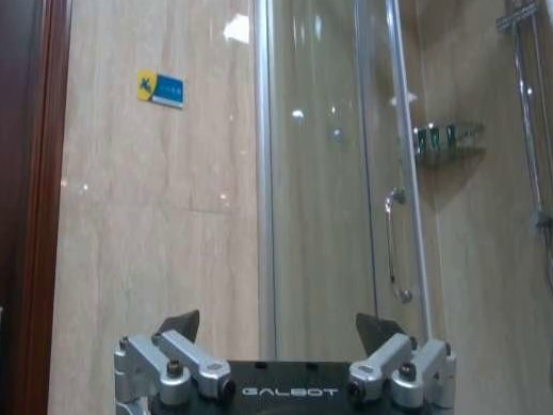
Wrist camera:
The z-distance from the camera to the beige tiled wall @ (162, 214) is 87 cm.
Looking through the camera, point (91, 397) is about 73 cm away.
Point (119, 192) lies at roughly 83 cm from the camera.
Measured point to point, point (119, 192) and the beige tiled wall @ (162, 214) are 11 cm apart.
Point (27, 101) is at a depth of 81 cm.
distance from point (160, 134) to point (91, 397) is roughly 49 cm
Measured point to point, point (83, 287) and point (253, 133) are 56 cm apart.
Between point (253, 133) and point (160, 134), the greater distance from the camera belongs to point (253, 133).
